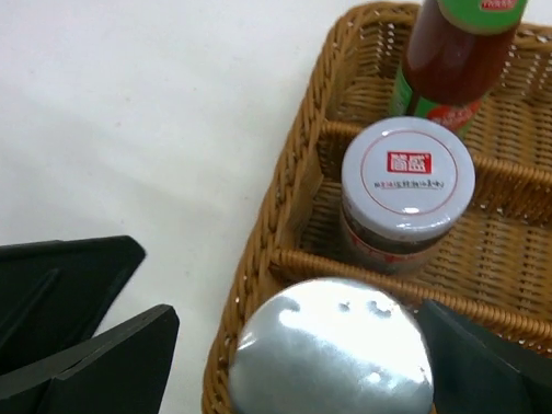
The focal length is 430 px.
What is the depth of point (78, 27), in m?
0.382
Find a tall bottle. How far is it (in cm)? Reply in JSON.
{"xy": [463, 33], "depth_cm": 18.6}
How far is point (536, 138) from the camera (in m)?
0.305
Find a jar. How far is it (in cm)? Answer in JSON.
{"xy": [407, 176], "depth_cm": 19.9}
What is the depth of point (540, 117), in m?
0.308
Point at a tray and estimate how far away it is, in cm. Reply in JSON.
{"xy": [548, 263], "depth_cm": 27.6}
